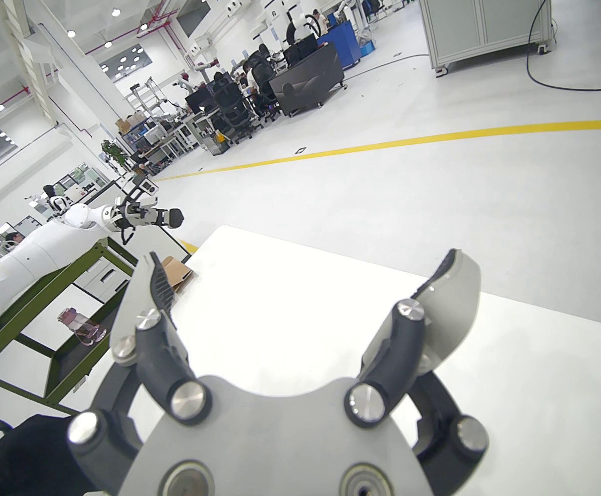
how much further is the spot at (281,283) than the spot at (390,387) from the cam Estimated 17.4in.
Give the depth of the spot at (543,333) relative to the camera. It's 10.0in away.
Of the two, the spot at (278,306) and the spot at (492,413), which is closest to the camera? Pretty sure it's the spot at (492,413).
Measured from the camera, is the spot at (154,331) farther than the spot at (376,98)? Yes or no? No.
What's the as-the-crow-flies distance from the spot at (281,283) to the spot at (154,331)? They're about 17.0in apart.
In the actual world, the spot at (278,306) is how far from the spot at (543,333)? ~15.0in
